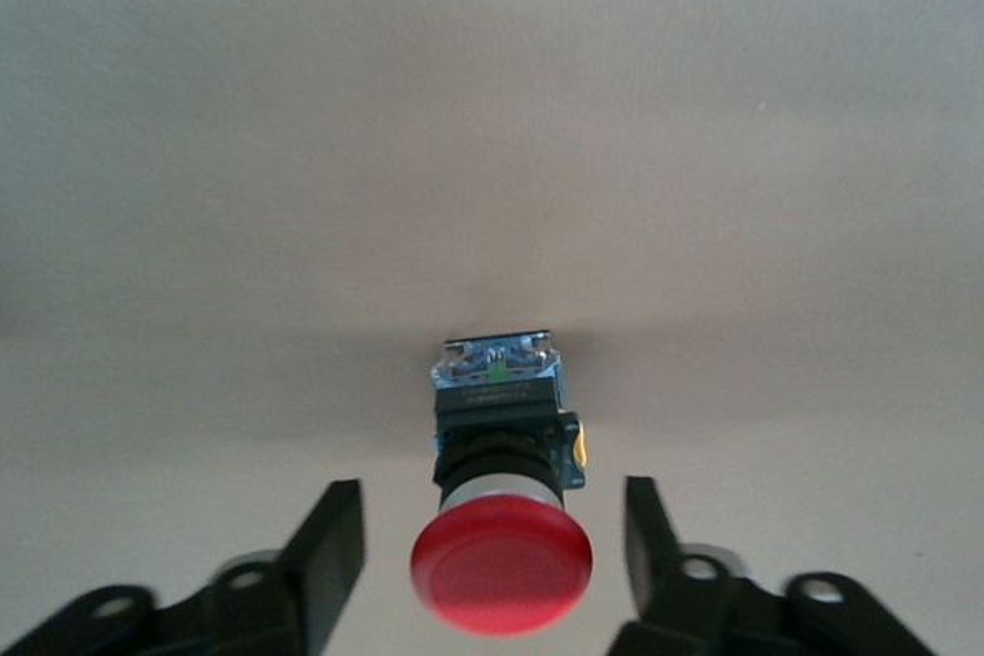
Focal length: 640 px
* **the red button depth value (cm):** 13.4
* **the red button sideways correction (cm; count right as positive):** +0.4
